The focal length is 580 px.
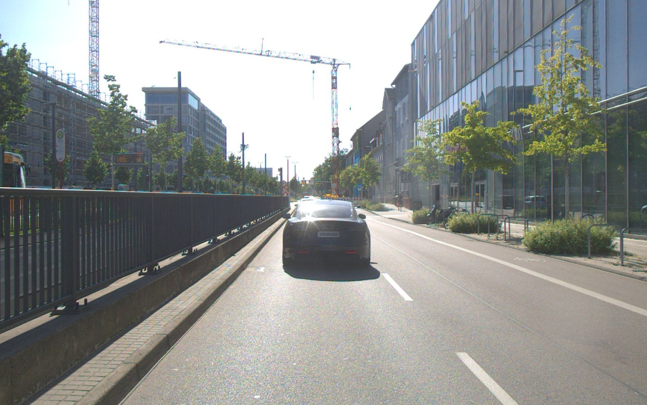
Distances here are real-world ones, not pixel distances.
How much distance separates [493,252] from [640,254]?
151 inches

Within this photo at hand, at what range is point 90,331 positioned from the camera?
4813 millimetres

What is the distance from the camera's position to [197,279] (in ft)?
30.2

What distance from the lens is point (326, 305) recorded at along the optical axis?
8.39m

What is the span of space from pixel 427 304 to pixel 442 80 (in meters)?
43.0

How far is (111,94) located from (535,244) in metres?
19.8

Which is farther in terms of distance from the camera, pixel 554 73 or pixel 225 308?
pixel 554 73

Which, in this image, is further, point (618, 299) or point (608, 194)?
point (608, 194)

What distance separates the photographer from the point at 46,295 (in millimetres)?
4434

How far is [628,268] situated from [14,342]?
1255 centimetres

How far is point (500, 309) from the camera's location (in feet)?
27.0

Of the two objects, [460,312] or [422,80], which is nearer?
[460,312]

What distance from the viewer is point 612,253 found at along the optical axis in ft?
52.1

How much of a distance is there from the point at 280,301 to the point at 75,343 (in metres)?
4.27

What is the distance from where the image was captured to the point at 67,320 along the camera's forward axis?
4713 mm

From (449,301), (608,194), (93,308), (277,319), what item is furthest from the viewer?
(608,194)

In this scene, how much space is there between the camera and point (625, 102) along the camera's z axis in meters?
20.3

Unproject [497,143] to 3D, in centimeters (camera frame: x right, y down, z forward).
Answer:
(844, -275, 2791)

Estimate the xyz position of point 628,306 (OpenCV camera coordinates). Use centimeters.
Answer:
(446, 145, 841)

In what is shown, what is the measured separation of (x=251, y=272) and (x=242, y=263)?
30 cm

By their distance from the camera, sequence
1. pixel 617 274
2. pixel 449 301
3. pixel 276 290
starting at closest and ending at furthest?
pixel 449 301 < pixel 276 290 < pixel 617 274

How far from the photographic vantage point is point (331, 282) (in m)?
10.7

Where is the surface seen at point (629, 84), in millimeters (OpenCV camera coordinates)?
(10883, -3978, 20397)
